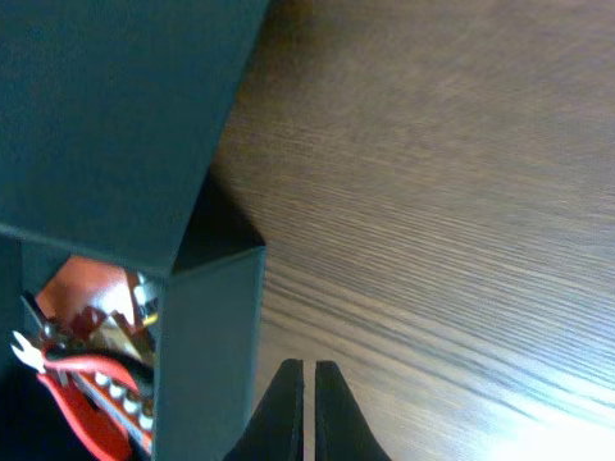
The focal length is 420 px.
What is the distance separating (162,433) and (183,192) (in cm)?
10.1

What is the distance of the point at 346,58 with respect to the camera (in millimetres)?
199

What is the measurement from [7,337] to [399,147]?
308mm

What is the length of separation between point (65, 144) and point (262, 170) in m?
0.09

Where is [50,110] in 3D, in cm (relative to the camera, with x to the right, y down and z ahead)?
(-12.3, -5.8, 19.8)

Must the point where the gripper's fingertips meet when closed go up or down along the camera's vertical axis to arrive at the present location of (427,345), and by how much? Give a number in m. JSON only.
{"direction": "down", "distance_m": 0.023}

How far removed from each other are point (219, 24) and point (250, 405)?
208 millimetres

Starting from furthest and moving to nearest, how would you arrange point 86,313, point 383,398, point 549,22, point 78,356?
1. point 86,313
2. point 78,356
3. point 383,398
4. point 549,22

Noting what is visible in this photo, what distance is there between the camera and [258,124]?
22.2cm

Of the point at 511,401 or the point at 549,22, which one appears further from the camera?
the point at 511,401

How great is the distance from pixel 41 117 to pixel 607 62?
25.0cm

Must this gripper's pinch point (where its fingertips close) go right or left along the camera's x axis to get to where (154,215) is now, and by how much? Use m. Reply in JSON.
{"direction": "left", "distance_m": 0.060}

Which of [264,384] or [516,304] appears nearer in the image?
[516,304]

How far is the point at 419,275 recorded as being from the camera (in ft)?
0.67

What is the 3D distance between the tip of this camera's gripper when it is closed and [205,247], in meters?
0.12

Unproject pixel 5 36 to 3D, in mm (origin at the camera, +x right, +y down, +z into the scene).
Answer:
(-166, -107, 226)

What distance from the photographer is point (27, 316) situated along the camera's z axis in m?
0.31

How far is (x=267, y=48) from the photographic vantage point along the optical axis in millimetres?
213

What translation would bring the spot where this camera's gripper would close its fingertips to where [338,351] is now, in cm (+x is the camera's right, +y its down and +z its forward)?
(1.7, 3.1, 13.0)

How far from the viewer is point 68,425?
30.4cm

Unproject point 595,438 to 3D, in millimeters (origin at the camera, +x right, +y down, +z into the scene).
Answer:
(130, 94, 185)

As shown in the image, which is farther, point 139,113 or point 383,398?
point 383,398

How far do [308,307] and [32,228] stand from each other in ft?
0.45

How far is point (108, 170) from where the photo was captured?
6.95 inches

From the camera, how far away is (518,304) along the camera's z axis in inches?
7.41

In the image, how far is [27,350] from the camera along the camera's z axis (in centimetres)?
25.5

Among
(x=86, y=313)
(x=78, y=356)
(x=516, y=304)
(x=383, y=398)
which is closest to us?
(x=516, y=304)
